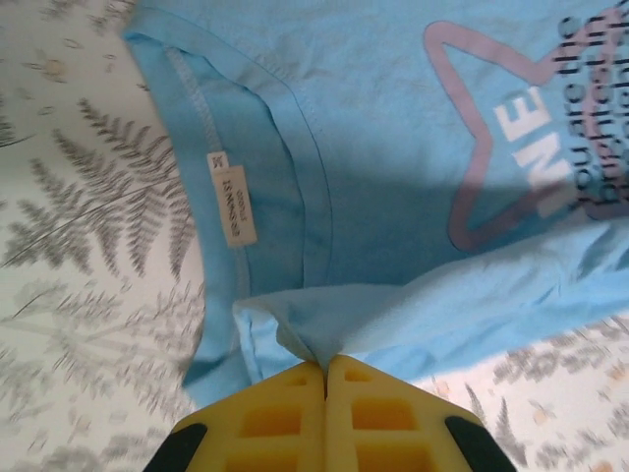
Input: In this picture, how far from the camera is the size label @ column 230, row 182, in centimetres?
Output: approx. 20.5 cm
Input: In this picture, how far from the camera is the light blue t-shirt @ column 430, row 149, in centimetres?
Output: approx. 22.5 cm
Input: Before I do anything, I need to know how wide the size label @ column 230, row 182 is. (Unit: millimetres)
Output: approx. 17 mm
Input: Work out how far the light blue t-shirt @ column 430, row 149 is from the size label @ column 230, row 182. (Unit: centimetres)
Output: approx. 11.7 cm
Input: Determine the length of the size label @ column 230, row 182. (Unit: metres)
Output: approx. 0.043 m
